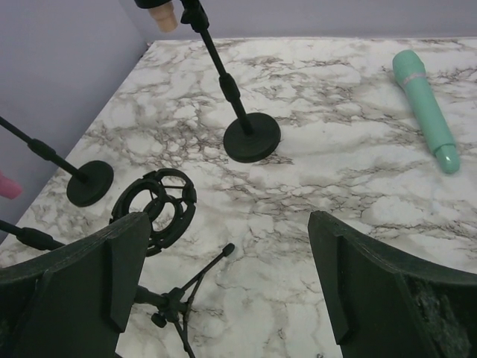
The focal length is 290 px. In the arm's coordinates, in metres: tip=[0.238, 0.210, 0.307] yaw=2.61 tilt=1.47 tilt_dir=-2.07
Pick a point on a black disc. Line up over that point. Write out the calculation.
Black disc: at (244, 148)
Where the gripper would land: (304, 315)
Gap right in the image ≈ -0.071 m
Gap up in the image ≈ 0.280 m
Image right, in the arm's axes = (cos(yaw), sin(yaw)) = (cos(2.61), sin(2.61)) = (-0.862, 0.507)
Image up, in the arm's axes = (-sin(yaw), cos(yaw)) = (-0.507, -0.862)
Move = gap right · image right + gap up · image up = -0.071 · (-0.862, 0.507) + 0.280 · (-0.507, -0.862) = (-0.081, -0.277) m
Target = tip + move = (0.238, 0.210) + (-0.081, -0.277) = (0.157, -0.067) m
Length of the move = √((-0.081)² + (-0.277)²) = 0.289 m
Lined up before moving (within 0.02 m)? 0.289 ≥ 0.02, so no
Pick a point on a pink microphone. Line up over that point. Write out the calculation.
Pink microphone: at (10, 189)
Where the gripper would land: (304, 315)
Gap right in the image ≈ -0.318 m
Gap up in the image ≈ 0.128 m
Image right, in the arm's axes = (cos(yaw), sin(yaw)) = (cos(2.61), sin(2.61)) = (-0.862, 0.507)
Image up, in the arm's axes = (-sin(yaw), cos(yaw)) = (-0.507, -0.862)
Move = gap right · image right + gap up · image up = -0.318 · (-0.862, 0.507) + 0.128 · (-0.507, -0.862) = (0.209, -0.272) m
Target = tip + move = (0.238, 0.210) + (0.209, -0.272) = (0.447, -0.062) m
Length of the move = √(0.209² + (-0.272)²) = 0.343 m
Lined up before moving (within 0.02 m)? 0.343 ≥ 0.02, so no
